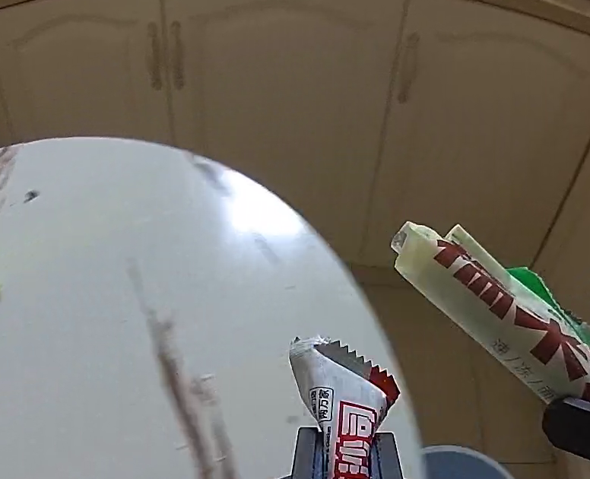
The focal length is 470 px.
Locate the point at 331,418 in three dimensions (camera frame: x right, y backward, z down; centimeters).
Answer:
(0.9, -11.7, 4.6)

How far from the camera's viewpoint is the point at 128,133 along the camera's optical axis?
0.942m

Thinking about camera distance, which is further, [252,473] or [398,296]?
[398,296]

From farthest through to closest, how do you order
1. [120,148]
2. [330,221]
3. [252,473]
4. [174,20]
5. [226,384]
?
[330,221], [174,20], [120,148], [226,384], [252,473]

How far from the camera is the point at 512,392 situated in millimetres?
957

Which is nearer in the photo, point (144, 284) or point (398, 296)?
point (144, 284)

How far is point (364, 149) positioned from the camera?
92.5 cm

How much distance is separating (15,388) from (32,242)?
0.117 metres

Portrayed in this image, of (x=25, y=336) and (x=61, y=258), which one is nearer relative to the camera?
(x=25, y=336)

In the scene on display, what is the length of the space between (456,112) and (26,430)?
846 mm

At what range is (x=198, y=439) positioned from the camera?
0.640 feet

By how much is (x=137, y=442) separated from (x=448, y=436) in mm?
848

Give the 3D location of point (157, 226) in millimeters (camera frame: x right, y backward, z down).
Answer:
(-89, -303, -11)

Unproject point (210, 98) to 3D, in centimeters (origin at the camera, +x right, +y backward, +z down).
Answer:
(-16.1, -88.4, -27.2)

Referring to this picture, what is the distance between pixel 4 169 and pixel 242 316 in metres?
0.284

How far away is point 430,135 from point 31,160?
2.339 feet

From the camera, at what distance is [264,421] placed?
0.202 metres

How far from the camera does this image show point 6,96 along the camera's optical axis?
878 mm

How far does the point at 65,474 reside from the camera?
179 millimetres

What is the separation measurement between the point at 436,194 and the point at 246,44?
0.485 m

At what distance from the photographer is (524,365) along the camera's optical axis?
137mm

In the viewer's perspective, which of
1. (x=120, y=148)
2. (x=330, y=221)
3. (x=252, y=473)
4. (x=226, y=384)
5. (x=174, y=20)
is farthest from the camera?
(x=330, y=221)

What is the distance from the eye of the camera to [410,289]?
1172 mm
